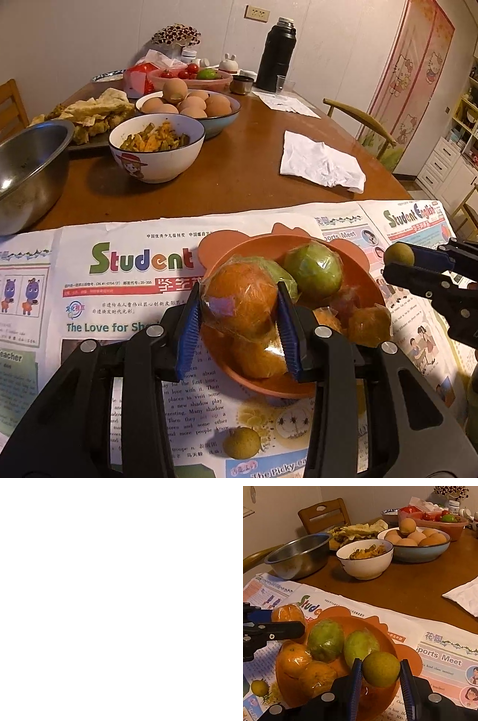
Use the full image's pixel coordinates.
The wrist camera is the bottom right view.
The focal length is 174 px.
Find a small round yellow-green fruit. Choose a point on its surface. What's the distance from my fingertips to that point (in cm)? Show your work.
Where the fingertips would meet: pixel (382, 669), depth ≈ 12.9 cm
Small round yellow-green fruit: pixel (381, 670), depth ≈ 10.6 cm
Forward = object depth - fingertip depth = 10.6 - 12.9 = -2.3 cm
Right of the fingertips ≈ -0.1 cm
Down from the fingertips ≈ -0.6 cm
Straight-line distance = sqrt(forward^2 + right^2 + down^2) = sqrt((-2.3)^2 + (-0.1)^2 + (-0.6)^2) = 2.4 cm
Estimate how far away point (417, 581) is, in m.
0.32
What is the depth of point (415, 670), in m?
0.16
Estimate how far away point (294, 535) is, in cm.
105.2
